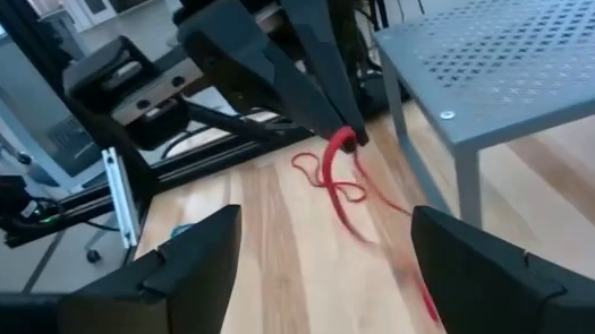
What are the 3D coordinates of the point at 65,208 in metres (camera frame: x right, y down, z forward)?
(-0.419, 0.075, 0.654)

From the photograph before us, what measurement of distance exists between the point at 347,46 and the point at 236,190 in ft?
1.300

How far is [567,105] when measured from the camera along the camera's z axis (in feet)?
0.723

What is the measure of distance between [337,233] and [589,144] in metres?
0.281

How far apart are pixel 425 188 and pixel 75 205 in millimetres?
592

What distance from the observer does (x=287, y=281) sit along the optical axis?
0.387m

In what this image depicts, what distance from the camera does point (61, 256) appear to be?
2123 mm

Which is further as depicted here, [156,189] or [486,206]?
[156,189]

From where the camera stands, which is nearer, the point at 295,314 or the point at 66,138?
the point at 295,314

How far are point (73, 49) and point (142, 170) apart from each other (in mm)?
203

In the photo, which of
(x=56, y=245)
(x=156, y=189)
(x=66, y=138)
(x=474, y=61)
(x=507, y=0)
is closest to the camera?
(x=474, y=61)

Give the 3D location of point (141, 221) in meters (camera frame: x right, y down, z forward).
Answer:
(-0.242, 0.084, 0.565)

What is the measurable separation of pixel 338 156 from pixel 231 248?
43.5 cm

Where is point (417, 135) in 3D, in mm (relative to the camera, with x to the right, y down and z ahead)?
(160, -43, 493)

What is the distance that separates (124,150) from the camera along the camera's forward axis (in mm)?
563

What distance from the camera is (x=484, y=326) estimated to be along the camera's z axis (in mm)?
74

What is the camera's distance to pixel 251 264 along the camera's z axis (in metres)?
0.422

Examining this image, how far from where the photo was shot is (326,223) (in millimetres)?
431

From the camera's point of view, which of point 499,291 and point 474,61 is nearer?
point 499,291

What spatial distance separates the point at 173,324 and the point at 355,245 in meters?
0.345

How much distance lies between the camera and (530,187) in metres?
0.370

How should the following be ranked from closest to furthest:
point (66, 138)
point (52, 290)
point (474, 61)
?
1. point (474, 61)
2. point (66, 138)
3. point (52, 290)

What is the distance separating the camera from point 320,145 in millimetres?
555
